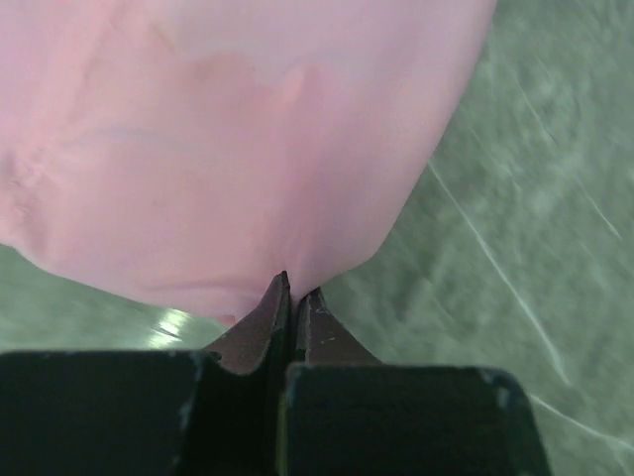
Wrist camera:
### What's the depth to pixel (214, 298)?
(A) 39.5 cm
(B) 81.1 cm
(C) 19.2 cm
C

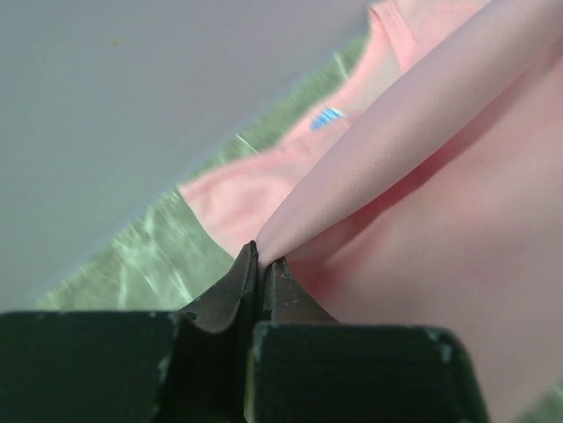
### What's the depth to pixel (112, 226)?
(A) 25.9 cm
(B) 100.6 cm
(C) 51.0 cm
A

